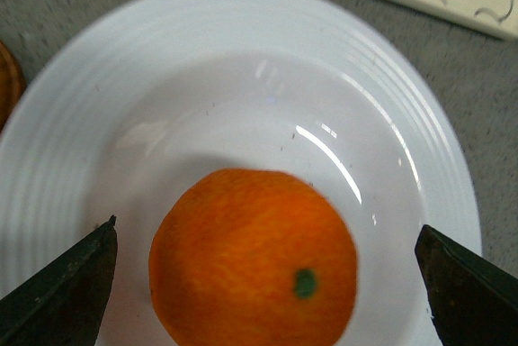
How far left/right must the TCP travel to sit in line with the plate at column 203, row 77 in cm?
2 centimetres to the left, approximately.
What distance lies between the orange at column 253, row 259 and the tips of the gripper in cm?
1 centimetre.
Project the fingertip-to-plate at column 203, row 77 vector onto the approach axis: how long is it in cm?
7 centimetres more.
